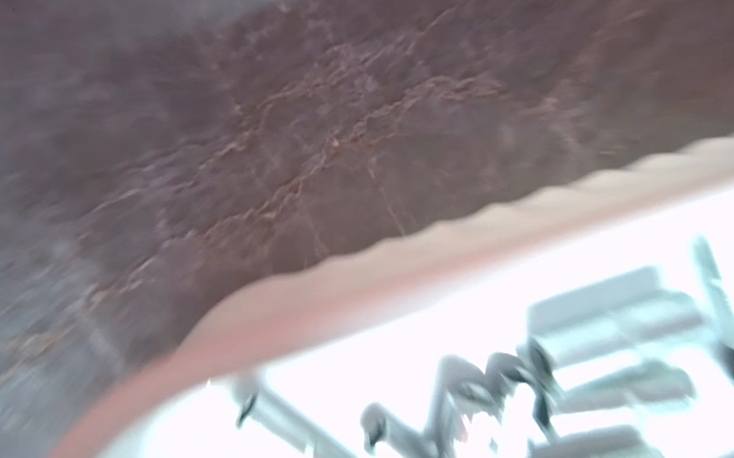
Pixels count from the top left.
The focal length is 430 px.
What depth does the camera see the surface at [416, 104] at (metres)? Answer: Approximately 0.121 metres.
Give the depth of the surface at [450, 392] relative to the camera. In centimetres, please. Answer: Approximately 13.8 centimetres.
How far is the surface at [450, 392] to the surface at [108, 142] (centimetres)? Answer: Approximately 12.2 centimetres.
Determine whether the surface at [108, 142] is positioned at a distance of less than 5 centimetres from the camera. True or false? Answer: False.
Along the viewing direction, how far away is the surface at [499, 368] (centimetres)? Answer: Approximately 13.9 centimetres.
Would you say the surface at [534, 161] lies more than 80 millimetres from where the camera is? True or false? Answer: True.
